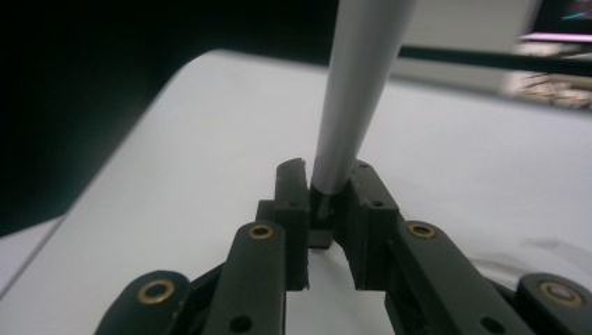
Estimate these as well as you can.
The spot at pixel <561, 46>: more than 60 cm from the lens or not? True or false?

True.

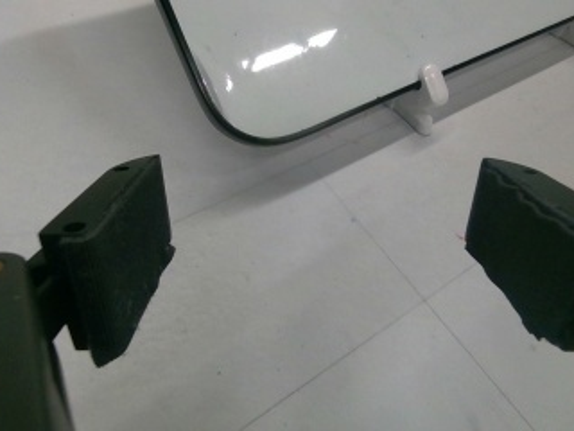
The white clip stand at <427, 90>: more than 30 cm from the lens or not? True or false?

False.

